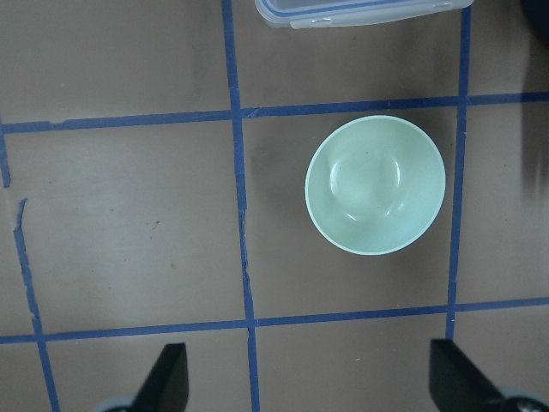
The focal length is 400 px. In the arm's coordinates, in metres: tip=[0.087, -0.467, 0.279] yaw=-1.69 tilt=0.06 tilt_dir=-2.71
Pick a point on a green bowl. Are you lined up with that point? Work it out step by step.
Green bowl: at (376, 179)
Going straight down, the gripper lands at: (279, 216)
Error right in the picture ≈ 0.105 m
Error up in the picture ≈ 0.038 m
Picture right, in the arm's axes = (cos(yaw), sin(yaw)) = (cos(-1.69), sin(-1.69)) = (-0.119, -0.993)
Picture up, in the arm's axes = (-sin(yaw), cos(yaw)) = (0.993, -0.119)
Move = error right × picture right + error up × picture up = 0.105 × (-0.119, -0.993) + 0.038 × (0.993, -0.119) = (0.025, -0.109) m
New position = tip + move = (0.087, -0.467) + (0.025, -0.109) = (0.112, -0.576) m
Distance to move = √(0.025² + (-0.109)²) = 0.112 m
Lined up (within 0.02 m)? 0.112 ≥ 0.02, so no
